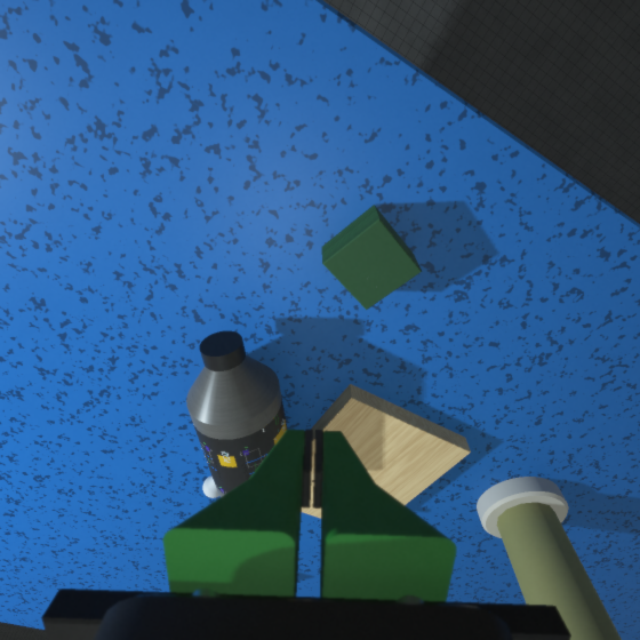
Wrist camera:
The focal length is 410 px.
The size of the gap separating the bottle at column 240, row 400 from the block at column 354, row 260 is 3.1 inches.
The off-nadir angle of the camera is 33 degrees.
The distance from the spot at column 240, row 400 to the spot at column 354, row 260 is 4.9 inches.
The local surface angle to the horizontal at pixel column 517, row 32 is 0 degrees.
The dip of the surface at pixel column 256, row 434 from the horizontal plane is 32 degrees.
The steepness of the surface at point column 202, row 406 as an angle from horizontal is 49 degrees.
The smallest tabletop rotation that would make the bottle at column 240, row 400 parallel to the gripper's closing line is 84 degrees.
